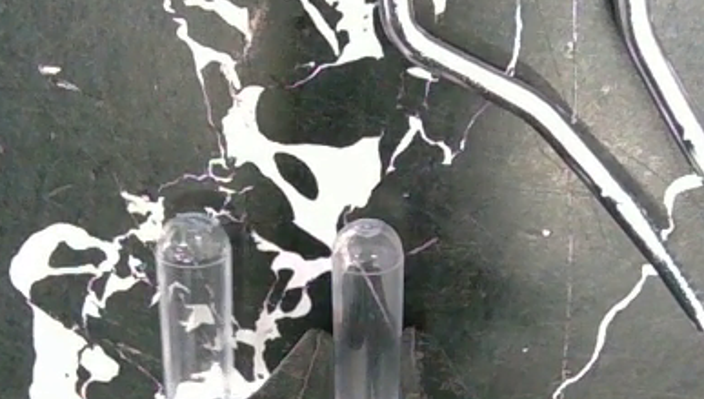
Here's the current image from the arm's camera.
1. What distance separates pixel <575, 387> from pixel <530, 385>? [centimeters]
0.9
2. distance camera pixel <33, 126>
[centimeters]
13.7
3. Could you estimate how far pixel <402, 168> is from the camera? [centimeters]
13.4
